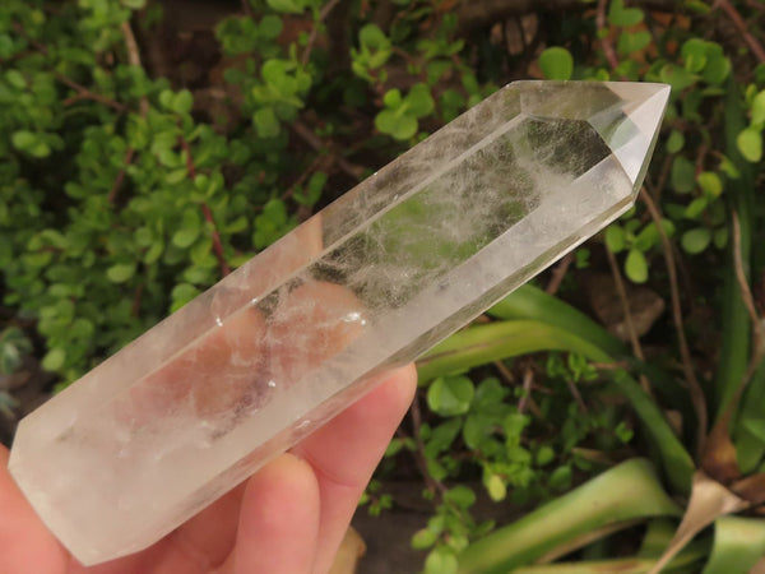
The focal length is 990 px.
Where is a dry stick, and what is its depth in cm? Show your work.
Location: (678, 323)
Edges: (643, 188), (701, 450)
Apparent span = sqrt((701 - 643)**2 + (450 - 188)**2) = 268 px
Actual span ~ 11.0 cm
Distance = focal length * actual span / apparent span = 990 * 11.0 / 268 = 40.6 cm
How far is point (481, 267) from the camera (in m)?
0.27
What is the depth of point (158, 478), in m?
0.28
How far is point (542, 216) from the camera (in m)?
0.27
